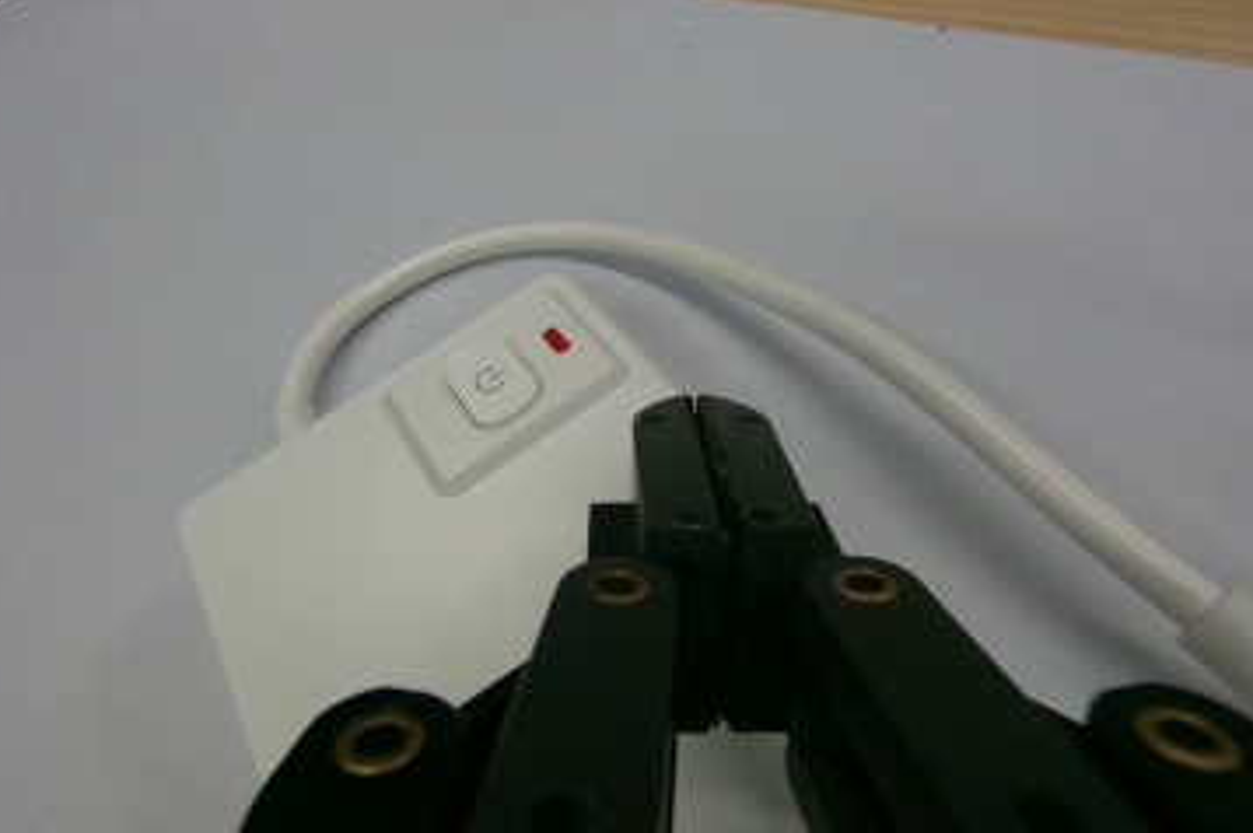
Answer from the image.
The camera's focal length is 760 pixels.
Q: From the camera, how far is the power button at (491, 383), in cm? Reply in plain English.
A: 13.3 centimetres or so.
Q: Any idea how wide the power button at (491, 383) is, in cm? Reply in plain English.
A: Around 1.2 centimetres, I'd say.
